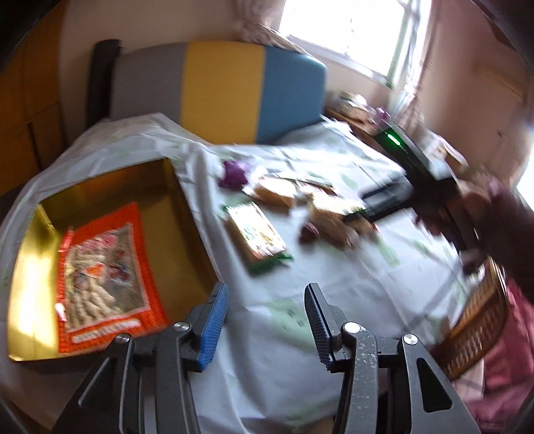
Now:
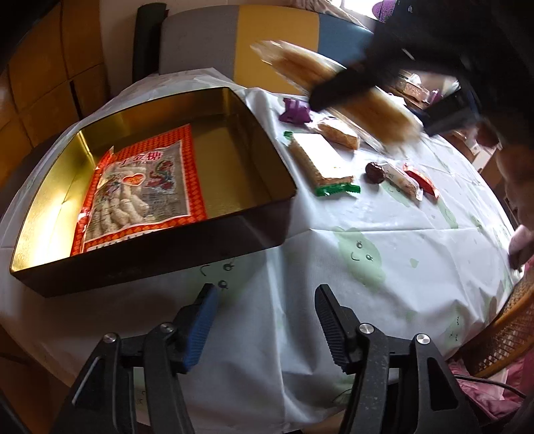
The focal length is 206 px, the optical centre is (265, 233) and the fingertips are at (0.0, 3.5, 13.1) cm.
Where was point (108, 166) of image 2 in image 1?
[70, 248]
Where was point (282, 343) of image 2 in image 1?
[236, 397]
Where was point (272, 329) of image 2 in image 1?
[226, 389]
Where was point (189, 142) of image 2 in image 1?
[137, 225]
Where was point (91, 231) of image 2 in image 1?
[72, 322]
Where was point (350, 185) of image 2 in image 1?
[283, 255]
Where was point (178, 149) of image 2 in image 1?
[129, 236]
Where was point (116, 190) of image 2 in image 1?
[84, 282]
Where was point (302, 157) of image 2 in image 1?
[237, 234]
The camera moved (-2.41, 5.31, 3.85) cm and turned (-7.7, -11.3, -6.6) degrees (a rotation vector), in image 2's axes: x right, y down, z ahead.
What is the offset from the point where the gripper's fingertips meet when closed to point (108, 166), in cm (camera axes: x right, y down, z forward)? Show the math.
Same point in image 1: (70, 248)
Lens distortion: too large to triangulate
Depth ≈ 20.4 cm
Right of the camera ≈ -20.9 cm
Down from the camera ≈ -8.9 cm
Offset = (right, down, depth) - fingertips = (-20.9, -8.9, 20.4) - (0.0, 3.5, 13.1) = (-20.9, -12.4, 7.3) cm
Between the fingers? no
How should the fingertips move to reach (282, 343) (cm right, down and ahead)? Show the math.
Same point in image 1: (236, 397)
Lens distortion: too large to triangulate
Depth ≈ 12.6 cm
Right of the camera ≈ 1.2 cm
Down from the camera ≈ 7.5 cm
Offset = (right, down, depth) - fingertips = (1.2, 7.5, 12.6) - (0.0, 3.5, 13.1) = (1.2, 4.0, -0.5) cm
Between the fingers? no
